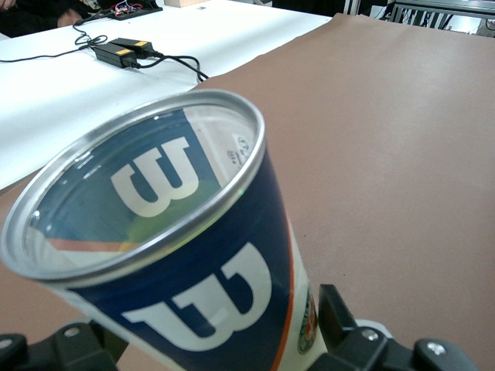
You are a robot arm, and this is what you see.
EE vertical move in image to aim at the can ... Up.
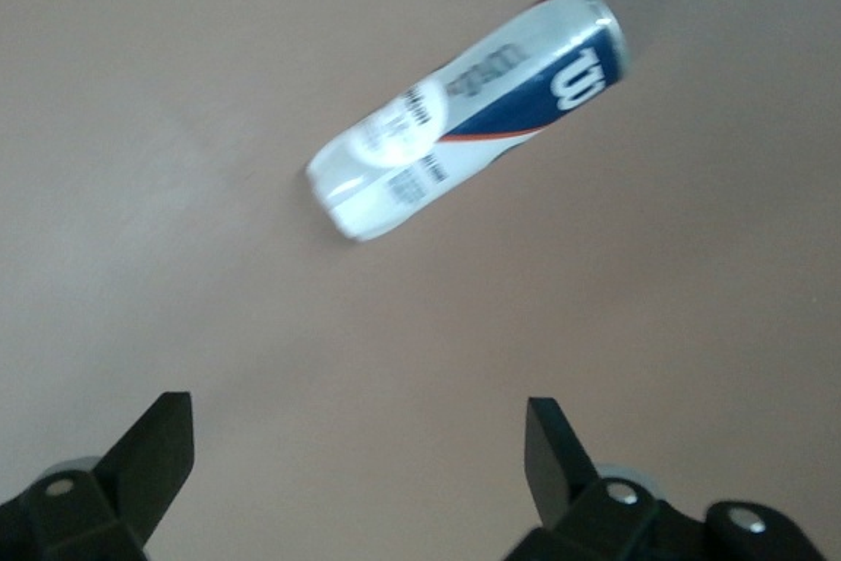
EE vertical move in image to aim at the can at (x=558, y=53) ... Up.
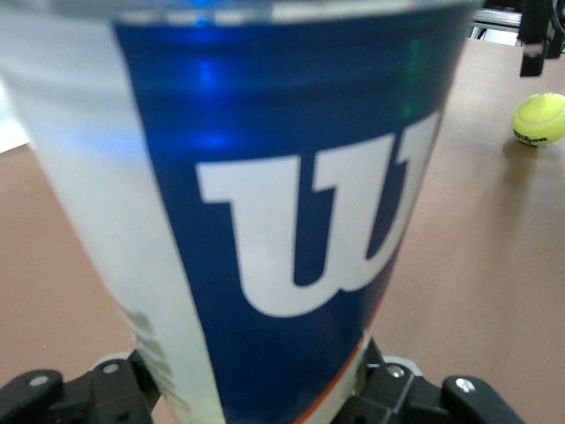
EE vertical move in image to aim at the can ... Up.
